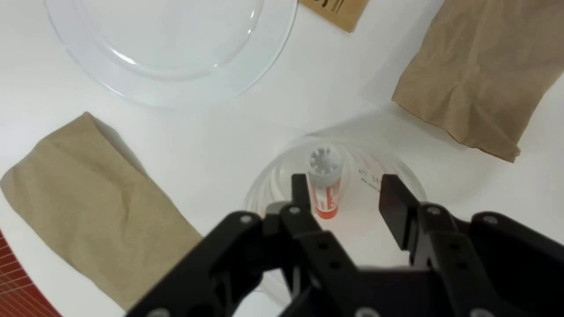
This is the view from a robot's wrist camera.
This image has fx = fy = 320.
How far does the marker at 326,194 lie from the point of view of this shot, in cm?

23.6 cm

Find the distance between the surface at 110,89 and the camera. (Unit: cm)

24.7 cm

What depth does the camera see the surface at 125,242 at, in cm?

26.9 cm

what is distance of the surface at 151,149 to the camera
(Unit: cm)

25.8 cm

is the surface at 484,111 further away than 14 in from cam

no

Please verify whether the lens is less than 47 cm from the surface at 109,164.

yes

